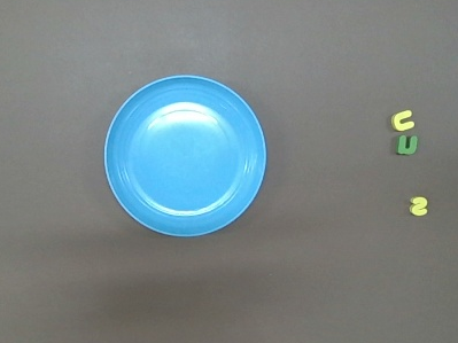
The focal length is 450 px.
width (the round medium-blue plate)	20 cm
